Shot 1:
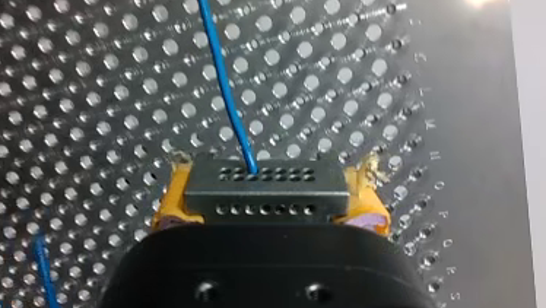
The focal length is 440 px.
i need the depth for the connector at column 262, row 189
0.118 m.
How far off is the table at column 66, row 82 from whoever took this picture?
0.285 m.
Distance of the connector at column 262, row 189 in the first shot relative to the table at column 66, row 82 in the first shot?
0.221 m.
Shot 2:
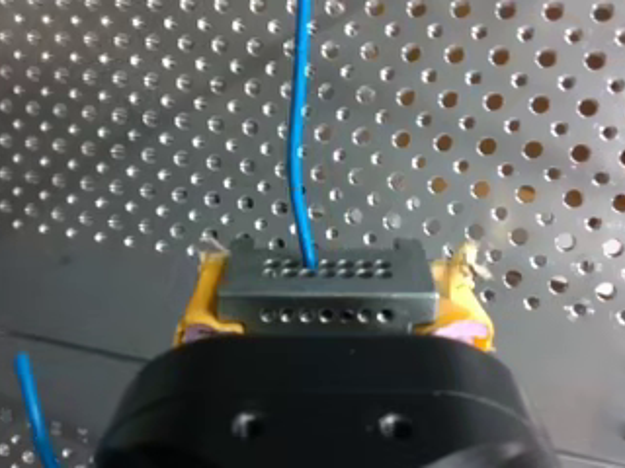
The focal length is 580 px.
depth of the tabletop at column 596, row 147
0.256 m.
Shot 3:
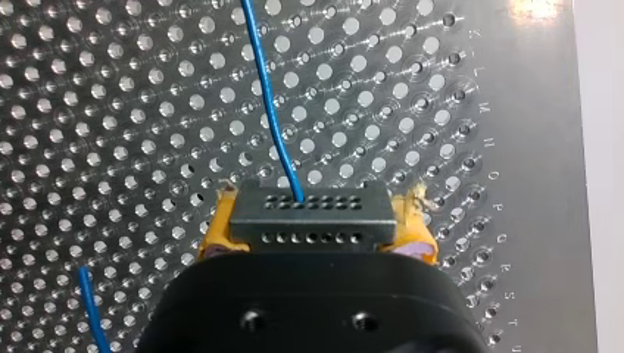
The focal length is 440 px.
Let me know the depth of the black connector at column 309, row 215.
0.119 m.
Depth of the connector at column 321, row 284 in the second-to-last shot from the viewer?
0.114 m.
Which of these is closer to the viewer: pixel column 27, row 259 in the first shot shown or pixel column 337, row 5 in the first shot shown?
Pixel column 337, row 5 in the first shot shown.
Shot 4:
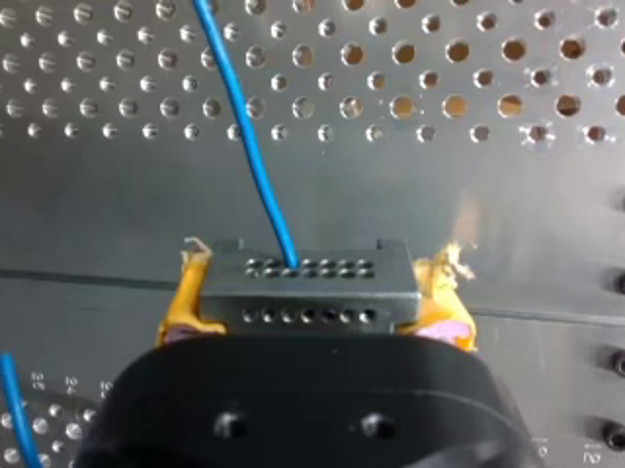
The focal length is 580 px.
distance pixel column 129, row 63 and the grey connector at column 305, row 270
0.179 m.
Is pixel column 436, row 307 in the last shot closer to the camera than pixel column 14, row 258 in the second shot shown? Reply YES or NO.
YES.
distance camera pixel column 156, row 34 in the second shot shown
0.318 m.
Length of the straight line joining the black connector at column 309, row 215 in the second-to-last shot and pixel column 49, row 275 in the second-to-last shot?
0.288 m.
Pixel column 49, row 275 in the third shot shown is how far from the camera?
0.325 m.
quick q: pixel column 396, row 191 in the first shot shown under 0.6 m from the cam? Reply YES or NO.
YES.
